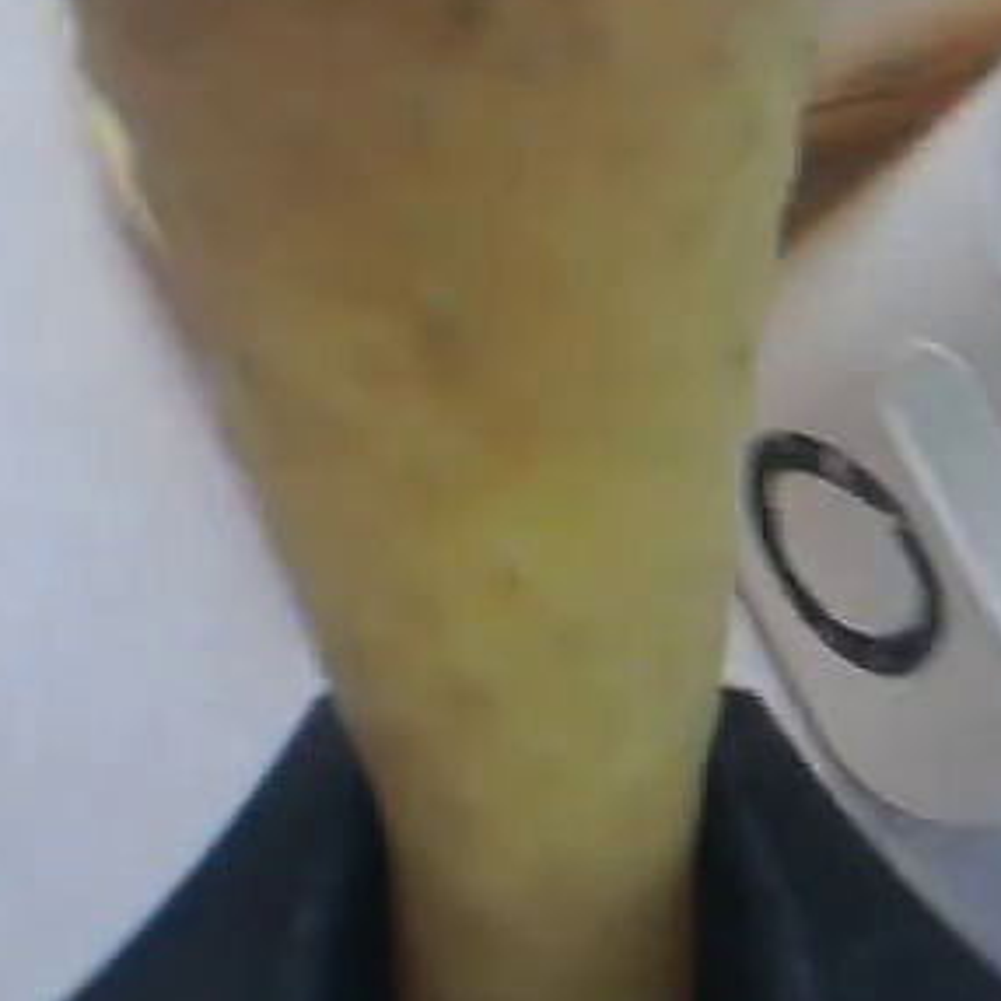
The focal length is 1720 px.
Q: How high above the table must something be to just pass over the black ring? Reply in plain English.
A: It reaches 8.1 cm.
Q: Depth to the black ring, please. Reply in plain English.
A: 39.7 cm from the camera.
